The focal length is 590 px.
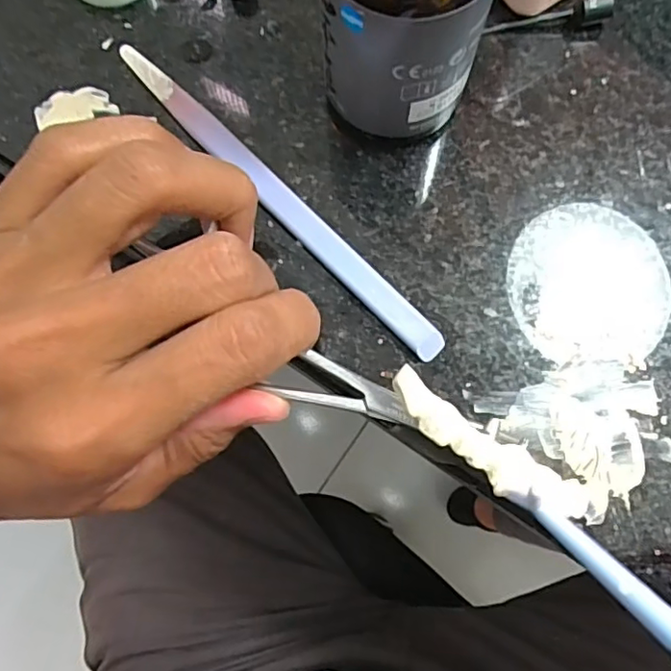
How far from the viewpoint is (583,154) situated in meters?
0.19

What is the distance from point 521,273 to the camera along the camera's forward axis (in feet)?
0.59

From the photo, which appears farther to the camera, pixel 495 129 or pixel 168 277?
pixel 495 129

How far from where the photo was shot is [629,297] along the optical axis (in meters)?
0.18

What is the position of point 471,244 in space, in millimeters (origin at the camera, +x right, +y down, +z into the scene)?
(42, -28, 181)

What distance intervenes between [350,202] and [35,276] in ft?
0.31

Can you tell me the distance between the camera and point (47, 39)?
197mm

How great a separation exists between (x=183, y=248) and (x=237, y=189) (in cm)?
2.5

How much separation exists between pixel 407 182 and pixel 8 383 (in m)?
0.12

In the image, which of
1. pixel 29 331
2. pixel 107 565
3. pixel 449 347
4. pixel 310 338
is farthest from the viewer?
pixel 107 565

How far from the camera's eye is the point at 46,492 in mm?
141

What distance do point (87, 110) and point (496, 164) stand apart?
134 millimetres

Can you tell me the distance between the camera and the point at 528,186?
184 mm

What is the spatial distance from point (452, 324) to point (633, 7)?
125mm

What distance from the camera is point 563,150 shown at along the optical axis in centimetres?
18.6

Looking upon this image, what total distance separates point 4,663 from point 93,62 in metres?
1.11

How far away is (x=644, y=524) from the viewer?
16.5 centimetres

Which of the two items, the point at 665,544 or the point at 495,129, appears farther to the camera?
the point at 495,129

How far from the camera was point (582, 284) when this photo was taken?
17.8 cm

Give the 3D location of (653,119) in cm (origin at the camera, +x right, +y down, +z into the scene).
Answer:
(10.1, -6.9, 18.7)

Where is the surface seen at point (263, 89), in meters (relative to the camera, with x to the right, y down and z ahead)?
(-0.024, -0.081, 0.193)

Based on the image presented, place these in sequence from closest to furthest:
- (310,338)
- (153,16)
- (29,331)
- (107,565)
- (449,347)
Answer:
(29,331) < (310,338) < (449,347) < (153,16) < (107,565)

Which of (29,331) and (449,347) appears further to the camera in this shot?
(449,347)
